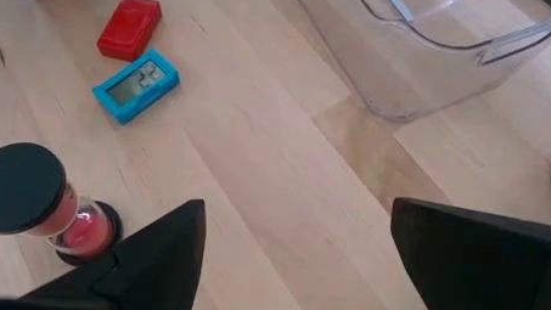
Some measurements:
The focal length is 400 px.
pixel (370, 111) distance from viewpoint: 33.7 cm
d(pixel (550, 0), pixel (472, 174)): 22.9 cm
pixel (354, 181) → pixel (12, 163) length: 22.5 cm
